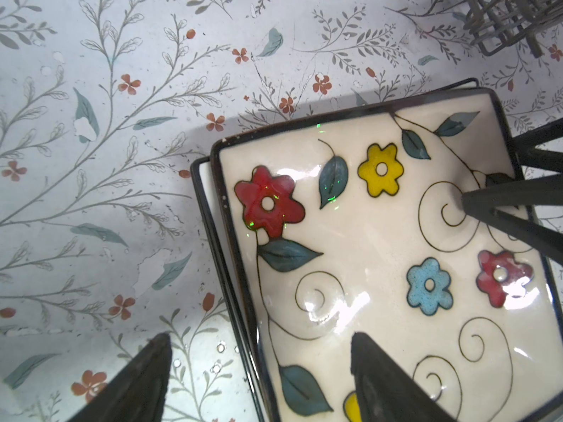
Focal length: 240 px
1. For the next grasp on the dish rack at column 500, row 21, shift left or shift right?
right
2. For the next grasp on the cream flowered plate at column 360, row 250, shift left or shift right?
right
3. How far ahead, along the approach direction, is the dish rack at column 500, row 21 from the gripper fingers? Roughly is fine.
22 centimeters
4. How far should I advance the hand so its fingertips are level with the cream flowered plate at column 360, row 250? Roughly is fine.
6 centimeters
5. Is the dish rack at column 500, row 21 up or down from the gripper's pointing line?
up
